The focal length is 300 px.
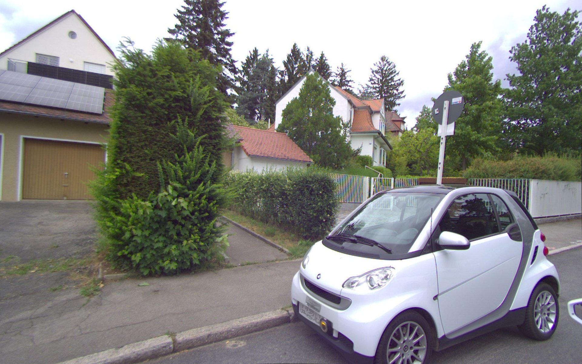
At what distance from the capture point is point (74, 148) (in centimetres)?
1140

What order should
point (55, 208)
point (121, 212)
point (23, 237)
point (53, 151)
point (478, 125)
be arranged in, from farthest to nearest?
point (478, 125)
point (53, 151)
point (55, 208)
point (23, 237)
point (121, 212)

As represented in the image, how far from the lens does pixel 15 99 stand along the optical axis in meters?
10.4

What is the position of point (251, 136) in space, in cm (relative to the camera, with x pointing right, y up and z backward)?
(-208, 231, -1484)

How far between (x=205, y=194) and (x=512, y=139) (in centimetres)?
2570

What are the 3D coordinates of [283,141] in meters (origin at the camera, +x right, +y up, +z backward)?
(-0.51, 2.16, -15.73)

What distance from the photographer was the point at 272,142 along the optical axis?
14995 millimetres

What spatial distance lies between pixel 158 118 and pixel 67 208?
6981mm

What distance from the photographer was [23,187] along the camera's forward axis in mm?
10682

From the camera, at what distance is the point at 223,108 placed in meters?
5.22

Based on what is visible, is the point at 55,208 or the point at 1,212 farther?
the point at 55,208

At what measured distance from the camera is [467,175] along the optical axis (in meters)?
13.5

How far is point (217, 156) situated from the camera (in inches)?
198

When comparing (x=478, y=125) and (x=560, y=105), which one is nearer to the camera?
(x=478, y=125)

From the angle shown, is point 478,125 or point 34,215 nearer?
point 34,215

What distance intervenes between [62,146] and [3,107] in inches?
79.6

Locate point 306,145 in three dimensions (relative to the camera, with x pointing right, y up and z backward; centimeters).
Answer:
(91, 254, -2046)

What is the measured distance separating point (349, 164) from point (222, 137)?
15807 millimetres

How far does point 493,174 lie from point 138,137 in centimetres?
1348

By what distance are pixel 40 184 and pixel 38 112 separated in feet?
8.39

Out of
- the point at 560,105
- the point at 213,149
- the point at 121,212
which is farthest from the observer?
the point at 560,105

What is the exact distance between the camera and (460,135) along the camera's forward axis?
16.7 meters

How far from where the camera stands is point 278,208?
26.9 feet
